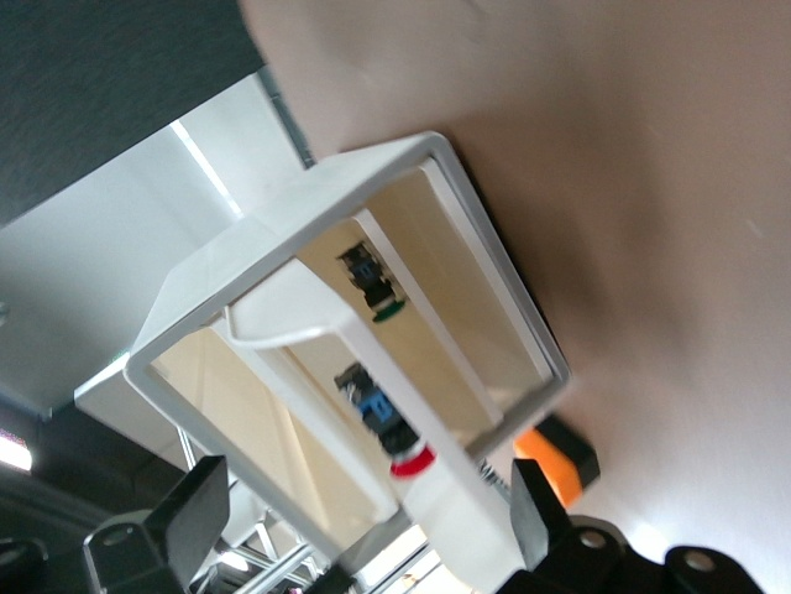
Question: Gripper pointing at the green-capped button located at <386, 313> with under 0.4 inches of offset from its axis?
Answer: nope

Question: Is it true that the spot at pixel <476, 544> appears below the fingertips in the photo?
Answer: yep

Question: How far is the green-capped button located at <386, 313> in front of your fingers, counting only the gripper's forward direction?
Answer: roughly 31.3 centimetres

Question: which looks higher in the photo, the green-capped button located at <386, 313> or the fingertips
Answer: the green-capped button located at <386, 313>

